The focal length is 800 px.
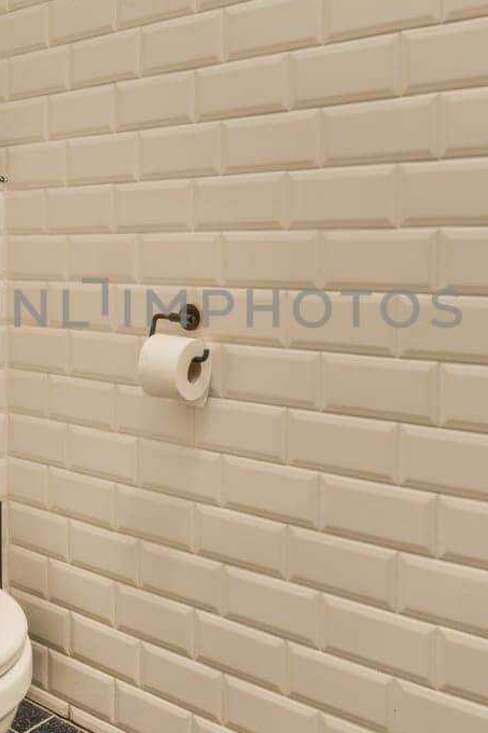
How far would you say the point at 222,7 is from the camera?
4.93ft

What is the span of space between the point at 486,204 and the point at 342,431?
46cm

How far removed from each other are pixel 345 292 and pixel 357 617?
0.57m

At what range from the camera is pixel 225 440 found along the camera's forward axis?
1590 mm

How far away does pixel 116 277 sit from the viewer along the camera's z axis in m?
1.73

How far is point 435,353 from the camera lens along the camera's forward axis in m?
1.33

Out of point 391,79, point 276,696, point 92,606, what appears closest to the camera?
point 391,79

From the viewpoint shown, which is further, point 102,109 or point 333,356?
point 102,109

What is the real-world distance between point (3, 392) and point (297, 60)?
3.60 ft

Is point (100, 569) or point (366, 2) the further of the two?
point (100, 569)

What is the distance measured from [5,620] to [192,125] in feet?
3.24

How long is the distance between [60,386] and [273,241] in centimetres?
68

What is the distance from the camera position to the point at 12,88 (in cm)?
188

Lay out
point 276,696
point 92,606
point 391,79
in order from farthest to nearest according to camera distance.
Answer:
point 92,606
point 276,696
point 391,79

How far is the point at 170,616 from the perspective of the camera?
1703mm

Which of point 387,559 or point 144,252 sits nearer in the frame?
point 387,559

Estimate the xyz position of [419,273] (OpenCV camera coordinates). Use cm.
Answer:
(29, -16, 133)

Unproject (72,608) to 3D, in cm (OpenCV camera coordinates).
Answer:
(-40, 55, 188)

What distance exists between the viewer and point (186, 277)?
1613 mm

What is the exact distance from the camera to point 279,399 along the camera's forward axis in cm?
151

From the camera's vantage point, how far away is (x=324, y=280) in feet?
4.71

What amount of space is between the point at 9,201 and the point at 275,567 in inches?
42.5

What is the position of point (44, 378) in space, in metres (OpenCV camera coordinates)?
(-0.48, 0.02, 1.91)
